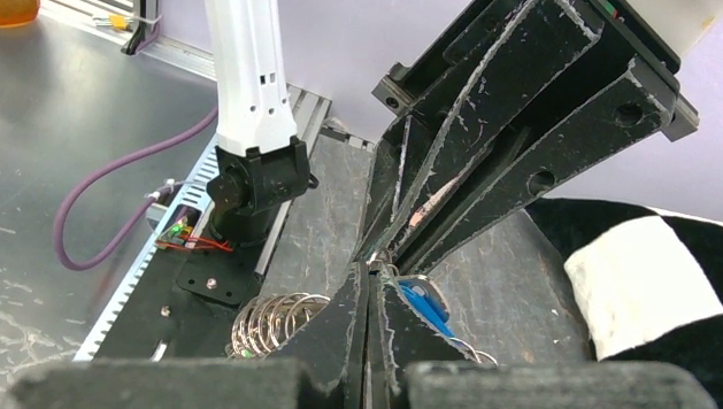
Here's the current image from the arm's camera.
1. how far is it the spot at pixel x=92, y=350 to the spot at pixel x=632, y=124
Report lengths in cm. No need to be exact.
47 centimeters
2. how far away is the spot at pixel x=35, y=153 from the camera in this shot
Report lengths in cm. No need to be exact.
57 centimeters
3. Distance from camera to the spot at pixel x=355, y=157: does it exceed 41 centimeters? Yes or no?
yes
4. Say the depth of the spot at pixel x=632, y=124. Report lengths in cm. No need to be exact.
14 centimeters
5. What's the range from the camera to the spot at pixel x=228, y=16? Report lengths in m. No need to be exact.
0.40 meters
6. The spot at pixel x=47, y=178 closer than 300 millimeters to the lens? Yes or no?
no
